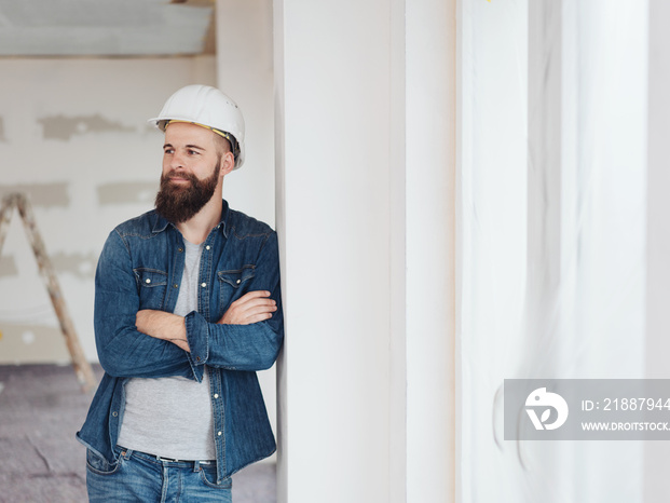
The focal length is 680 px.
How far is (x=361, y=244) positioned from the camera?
1.50 m

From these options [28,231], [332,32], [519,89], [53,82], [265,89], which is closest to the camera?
[519,89]

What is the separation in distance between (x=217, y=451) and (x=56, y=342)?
5186 millimetres

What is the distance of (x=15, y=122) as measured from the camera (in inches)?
242

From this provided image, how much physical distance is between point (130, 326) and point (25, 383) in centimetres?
459

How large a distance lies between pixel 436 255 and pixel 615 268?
417 mm

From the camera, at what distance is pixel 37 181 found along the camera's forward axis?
6169 mm

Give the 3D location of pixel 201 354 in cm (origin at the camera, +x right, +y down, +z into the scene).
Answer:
(-29, 22, 147)

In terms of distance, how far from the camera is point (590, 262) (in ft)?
3.27

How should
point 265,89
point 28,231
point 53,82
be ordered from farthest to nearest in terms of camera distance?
point 53,82
point 28,231
point 265,89

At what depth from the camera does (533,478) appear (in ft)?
3.74

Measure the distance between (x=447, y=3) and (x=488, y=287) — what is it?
1.79 feet

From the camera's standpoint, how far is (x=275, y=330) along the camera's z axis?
1.55 m

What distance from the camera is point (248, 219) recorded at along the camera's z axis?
1691mm

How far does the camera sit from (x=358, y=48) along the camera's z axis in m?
1.48

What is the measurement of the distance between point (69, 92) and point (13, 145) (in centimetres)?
70

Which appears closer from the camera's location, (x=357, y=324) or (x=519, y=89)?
(x=519, y=89)

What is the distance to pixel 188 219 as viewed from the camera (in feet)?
5.21

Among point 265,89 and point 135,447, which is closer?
point 135,447

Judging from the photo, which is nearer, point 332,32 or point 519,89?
point 519,89

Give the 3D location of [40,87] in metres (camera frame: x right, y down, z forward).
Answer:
(-2.66, -1.48, 6.16)

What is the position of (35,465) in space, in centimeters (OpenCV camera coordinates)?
(-162, 115, 367)

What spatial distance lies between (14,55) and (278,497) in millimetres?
5591
